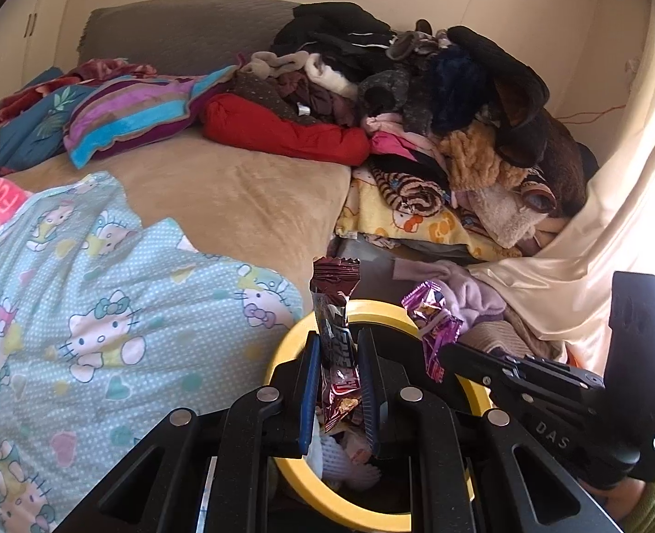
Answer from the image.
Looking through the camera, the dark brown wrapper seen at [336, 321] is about 11.3 cm away.
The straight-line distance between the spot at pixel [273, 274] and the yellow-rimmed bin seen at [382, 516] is 32.0 cm.
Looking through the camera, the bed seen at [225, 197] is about 50.0 cm away.
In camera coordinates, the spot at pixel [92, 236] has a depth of 28.9 cm.
